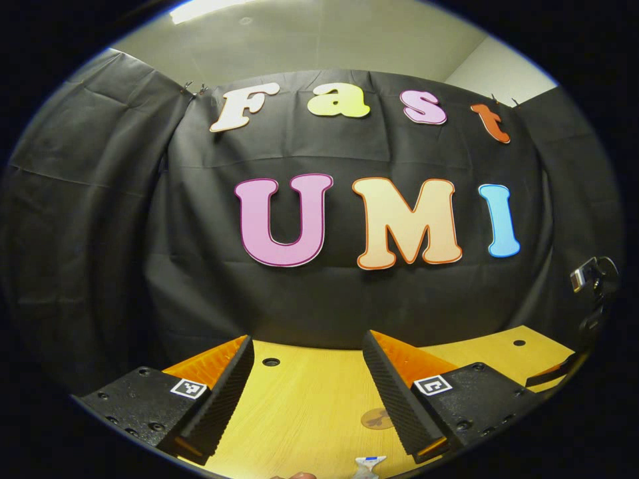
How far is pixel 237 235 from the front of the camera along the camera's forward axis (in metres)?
0.62

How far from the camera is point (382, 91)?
652 millimetres

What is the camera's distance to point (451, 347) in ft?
1.71

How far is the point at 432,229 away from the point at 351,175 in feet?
1.01

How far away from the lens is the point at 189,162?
638 mm

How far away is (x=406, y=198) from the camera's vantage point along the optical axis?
592mm

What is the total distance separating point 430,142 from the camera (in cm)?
60.4

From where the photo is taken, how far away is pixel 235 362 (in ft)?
0.30

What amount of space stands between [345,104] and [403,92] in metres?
0.28

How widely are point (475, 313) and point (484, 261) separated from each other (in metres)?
0.20

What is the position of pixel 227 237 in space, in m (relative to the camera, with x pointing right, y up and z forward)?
(-0.289, 0.009, 0.624)

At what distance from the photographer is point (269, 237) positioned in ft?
2.02

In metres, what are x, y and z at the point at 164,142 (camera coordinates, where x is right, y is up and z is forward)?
(-0.628, 0.463, 0.611)

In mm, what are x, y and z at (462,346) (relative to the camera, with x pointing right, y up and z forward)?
(490, -402, 510)

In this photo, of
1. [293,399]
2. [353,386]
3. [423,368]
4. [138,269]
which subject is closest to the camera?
[423,368]

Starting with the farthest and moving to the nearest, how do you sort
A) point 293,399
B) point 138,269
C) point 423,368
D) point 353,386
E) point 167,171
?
point 167,171
point 138,269
point 353,386
point 293,399
point 423,368

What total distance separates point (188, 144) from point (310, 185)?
1.830 feet

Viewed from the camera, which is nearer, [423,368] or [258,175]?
[423,368]

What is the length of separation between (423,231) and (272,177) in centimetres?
49.5

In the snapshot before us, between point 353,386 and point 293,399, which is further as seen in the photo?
point 353,386

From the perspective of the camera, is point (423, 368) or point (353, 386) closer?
point (423, 368)

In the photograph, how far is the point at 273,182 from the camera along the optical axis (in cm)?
61.7

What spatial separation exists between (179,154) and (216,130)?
18.9 centimetres
